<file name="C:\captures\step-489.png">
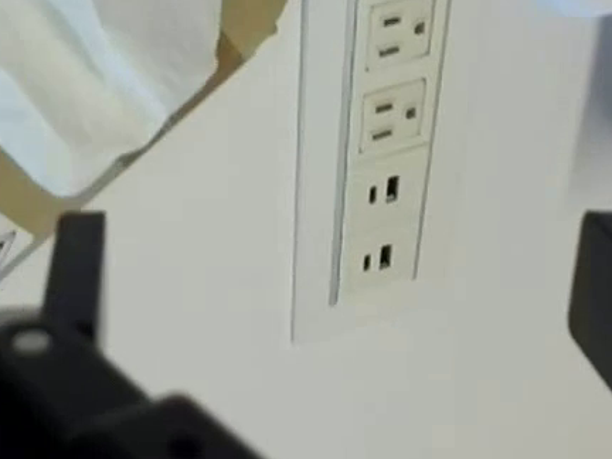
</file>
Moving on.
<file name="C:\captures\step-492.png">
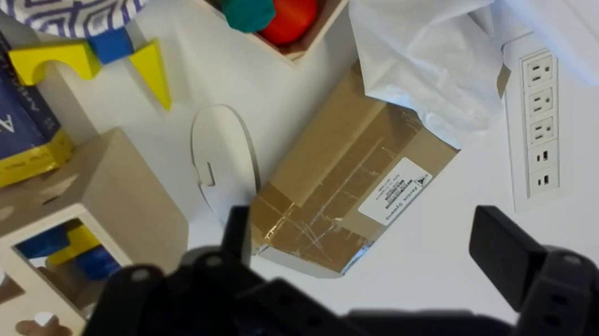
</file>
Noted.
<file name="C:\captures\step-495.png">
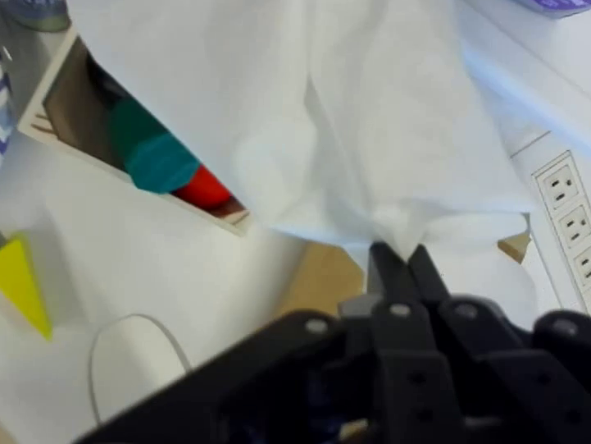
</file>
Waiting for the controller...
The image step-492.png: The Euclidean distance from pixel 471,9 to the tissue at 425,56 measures 53 millimetres.
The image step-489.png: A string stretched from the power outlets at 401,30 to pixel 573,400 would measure 314 millimetres.
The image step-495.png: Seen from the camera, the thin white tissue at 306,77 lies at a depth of 158 millimetres.
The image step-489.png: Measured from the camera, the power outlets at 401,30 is 389 millimetres away.
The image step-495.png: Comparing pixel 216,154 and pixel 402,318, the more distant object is pixel 216,154.
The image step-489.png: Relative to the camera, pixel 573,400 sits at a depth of 629 millimetres.
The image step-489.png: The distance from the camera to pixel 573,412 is 639 millimetres.
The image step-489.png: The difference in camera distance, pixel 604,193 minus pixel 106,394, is 406 millimetres.
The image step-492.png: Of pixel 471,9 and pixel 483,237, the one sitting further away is pixel 471,9.
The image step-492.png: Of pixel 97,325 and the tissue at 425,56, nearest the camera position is pixel 97,325.
